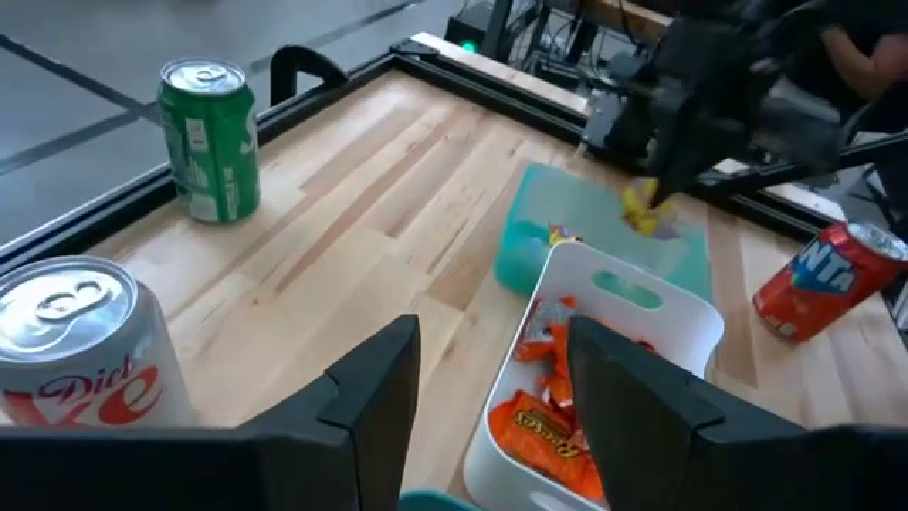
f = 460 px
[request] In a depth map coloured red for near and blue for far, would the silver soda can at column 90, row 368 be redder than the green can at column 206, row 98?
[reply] yes
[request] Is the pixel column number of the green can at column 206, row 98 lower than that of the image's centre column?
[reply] yes
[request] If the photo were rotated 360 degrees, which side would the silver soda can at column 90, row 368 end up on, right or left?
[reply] left
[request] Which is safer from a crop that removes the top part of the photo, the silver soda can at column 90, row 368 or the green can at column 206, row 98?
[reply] the silver soda can
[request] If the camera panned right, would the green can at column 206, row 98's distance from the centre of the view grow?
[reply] yes
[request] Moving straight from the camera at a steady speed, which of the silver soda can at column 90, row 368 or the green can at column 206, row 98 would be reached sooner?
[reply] the silver soda can
